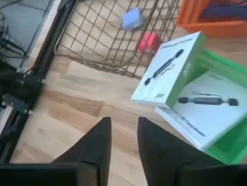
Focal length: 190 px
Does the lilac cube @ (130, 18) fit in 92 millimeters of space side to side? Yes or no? yes
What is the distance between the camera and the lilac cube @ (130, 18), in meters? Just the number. 0.450
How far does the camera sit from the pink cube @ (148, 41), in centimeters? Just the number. 38.9
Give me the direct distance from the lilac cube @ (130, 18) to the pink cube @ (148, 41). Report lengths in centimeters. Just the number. 9.6
